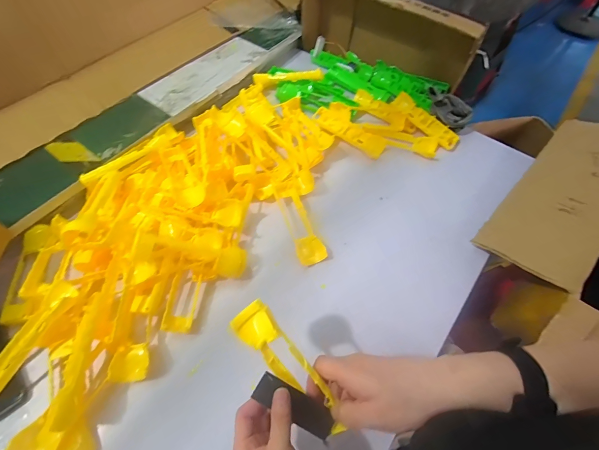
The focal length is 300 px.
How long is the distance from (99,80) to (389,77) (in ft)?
2.281

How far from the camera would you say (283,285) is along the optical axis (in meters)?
0.516

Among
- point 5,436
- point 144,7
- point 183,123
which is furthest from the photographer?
point 144,7

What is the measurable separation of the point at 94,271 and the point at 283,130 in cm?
42.3

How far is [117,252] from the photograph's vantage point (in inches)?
17.85

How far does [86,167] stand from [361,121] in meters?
0.574

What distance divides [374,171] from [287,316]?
13.23 inches

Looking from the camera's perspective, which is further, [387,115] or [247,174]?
[387,115]

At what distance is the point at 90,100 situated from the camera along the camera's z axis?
67.1cm

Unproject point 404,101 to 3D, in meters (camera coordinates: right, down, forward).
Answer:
(0.235, -0.275, 0.676)

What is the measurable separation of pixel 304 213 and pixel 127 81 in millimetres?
543

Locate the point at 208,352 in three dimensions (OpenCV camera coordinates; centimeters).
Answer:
(-14.1, 19.9, 47.2)

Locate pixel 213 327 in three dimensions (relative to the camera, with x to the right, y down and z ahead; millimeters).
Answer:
(-138, 163, 485)

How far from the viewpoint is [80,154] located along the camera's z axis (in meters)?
0.567

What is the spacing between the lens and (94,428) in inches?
16.01

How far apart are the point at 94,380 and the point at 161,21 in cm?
84.3

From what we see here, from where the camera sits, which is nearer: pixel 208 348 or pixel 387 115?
pixel 208 348

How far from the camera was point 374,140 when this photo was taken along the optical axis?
2.144ft

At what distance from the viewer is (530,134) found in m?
0.951

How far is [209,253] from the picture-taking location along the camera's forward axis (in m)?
0.482

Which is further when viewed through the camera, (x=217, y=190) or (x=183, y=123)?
(x=183, y=123)

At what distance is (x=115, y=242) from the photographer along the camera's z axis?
1.466 feet

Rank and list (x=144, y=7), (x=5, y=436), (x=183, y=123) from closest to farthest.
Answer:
(x=5, y=436), (x=183, y=123), (x=144, y=7)
